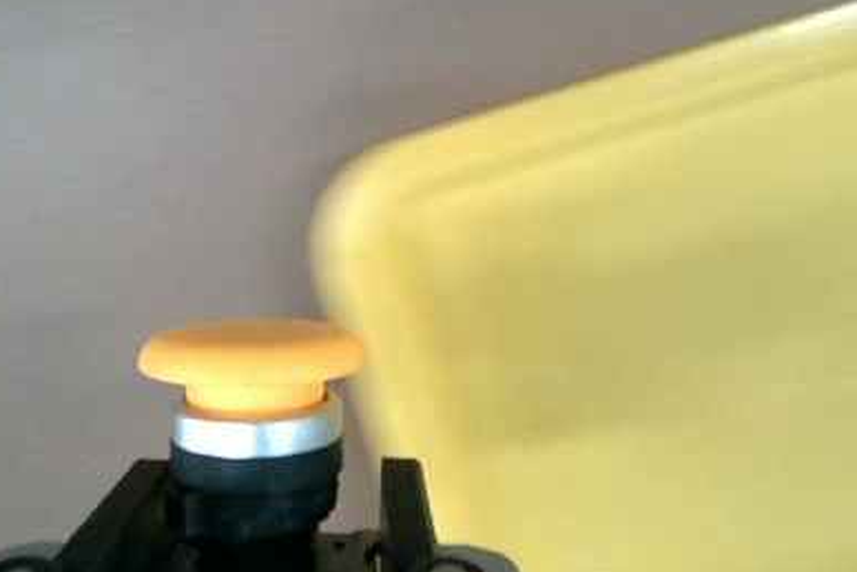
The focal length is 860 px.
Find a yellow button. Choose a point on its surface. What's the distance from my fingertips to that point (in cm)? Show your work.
Where the fingertips would meet: pixel (277, 504), depth: about 16.4 cm
Yellow button: pixel (251, 366), depth: about 13.8 cm
Ahead = object depth - fingertip depth = 13.8 - 16.4 = -2.6 cm
Right of the fingertips: about -0.2 cm
Down from the fingertips: about -3.2 cm
Distance = sqrt(ahead^2 + right^2 + down^2) = sqrt((-2.6)^2 + (-0.2)^2 + (-3.2)^2) = 4.1 cm
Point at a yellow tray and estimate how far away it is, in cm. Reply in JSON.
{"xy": [694, 309], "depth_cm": 29.9}
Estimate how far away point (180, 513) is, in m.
0.141
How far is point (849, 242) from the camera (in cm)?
29.3
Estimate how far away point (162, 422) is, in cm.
31.4
